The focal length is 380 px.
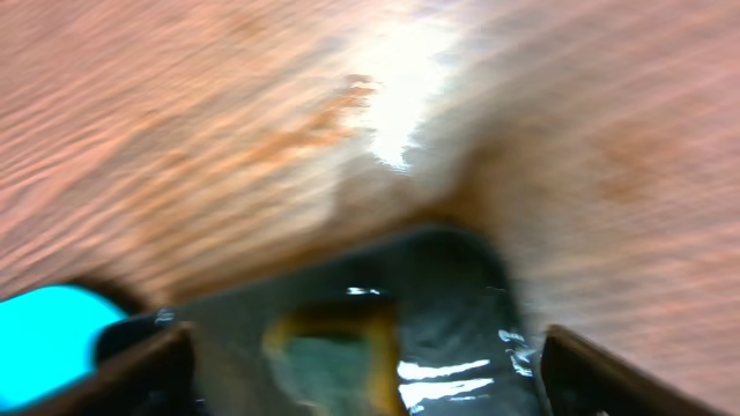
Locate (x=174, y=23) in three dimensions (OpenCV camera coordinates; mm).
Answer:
(-86, -82, 166)

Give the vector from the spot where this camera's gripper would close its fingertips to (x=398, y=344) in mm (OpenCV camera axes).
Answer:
(15, 29, 78)

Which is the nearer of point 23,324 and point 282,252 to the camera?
point 282,252

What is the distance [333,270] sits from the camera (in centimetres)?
17.3

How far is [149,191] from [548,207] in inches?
7.39

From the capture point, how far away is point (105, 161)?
0.19m

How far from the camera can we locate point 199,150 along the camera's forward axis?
17.8 centimetres

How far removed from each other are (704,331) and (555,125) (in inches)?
4.08

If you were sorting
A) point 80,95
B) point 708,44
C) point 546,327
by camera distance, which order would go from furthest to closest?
1. point 80,95
2. point 546,327
3. point 708,44

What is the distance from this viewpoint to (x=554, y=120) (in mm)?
144

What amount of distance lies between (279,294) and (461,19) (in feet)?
0.47

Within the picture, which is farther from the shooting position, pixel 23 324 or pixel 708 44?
pixel 23 324

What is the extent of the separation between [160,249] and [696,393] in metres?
0.26

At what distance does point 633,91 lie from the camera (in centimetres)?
13.6

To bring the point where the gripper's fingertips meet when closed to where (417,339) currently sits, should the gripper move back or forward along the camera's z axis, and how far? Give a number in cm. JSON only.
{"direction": "forward", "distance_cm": 7.6}

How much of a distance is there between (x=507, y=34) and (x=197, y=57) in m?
0.13

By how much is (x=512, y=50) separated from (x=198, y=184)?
0.15 meters

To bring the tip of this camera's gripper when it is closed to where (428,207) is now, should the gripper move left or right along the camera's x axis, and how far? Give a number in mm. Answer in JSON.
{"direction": "right", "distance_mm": 27}

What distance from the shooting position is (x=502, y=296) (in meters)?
0.16

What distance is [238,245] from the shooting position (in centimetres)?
18.6

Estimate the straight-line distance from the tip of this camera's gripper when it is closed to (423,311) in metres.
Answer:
0.08

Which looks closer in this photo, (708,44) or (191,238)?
(708,44)

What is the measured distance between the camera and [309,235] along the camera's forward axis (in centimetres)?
17.7

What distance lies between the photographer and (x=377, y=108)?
157 millimetres

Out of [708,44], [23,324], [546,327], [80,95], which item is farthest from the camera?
[23,324]

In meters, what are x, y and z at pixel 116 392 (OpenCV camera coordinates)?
(-0.045, 0.033, 0.066)

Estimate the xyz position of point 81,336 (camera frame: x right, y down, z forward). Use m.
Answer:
(-0.167, 0.076, 0.217)
